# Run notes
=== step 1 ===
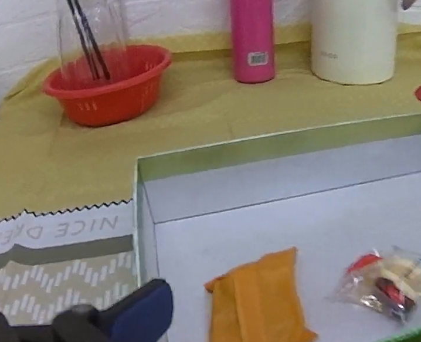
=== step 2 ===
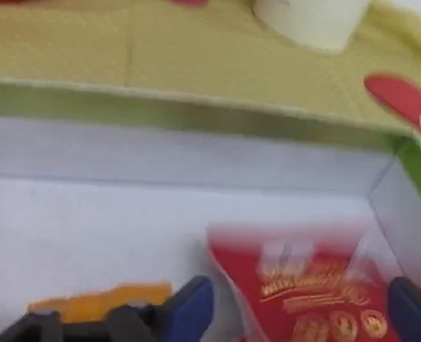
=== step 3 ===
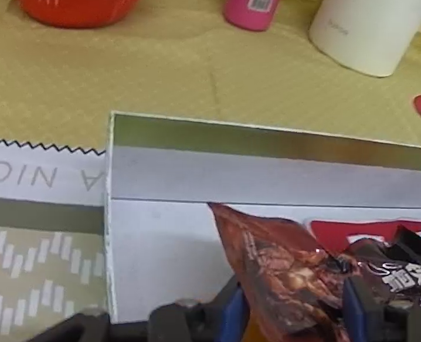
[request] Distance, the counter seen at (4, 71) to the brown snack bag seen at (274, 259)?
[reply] Just about 12.0 in.
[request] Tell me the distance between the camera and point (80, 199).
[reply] 10.7 in from the camera.
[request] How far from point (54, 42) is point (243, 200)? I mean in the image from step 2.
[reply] I get 8.6 in.
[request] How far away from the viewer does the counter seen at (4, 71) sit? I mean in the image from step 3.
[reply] 13.6 in.
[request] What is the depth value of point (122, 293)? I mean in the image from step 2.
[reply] It's about 7.6 in away.
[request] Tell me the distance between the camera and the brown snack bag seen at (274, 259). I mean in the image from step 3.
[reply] Estimated at 6.2 in.
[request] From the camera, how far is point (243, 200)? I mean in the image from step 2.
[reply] Looks like 11.1 in.
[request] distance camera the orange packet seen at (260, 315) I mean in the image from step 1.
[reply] Estimated at 10.1 in.
